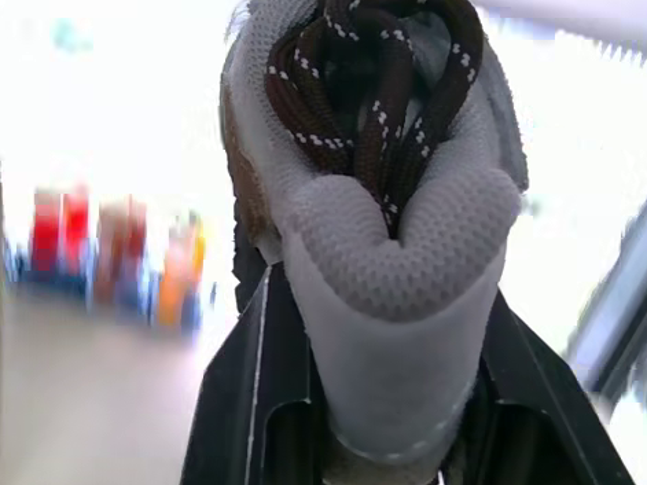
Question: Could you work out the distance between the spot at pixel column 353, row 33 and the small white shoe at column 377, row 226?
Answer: In the real scene, the spot at pixel column 353, row 33 and the small white shoe at column 377, row 226 are separated by 3.0 centimetres, point to point.

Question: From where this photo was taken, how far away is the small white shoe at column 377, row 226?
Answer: The small white shoe at column 377, row 226 sits 6.2 centimetres from the camera.

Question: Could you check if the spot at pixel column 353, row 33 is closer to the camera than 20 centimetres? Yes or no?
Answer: yes

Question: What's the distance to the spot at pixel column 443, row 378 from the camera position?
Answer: The range from the camera to the spot at pixel column 443, row 378 is 6.0 centimetres.

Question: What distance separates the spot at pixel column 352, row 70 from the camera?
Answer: The estimated depth of the spot at pixel column 352, row 70 from the camera is 7.5 centimetres.

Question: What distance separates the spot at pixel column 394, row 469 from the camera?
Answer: The spot at pixel column 394, row 469 sits 6.7 centimetres from the camera.

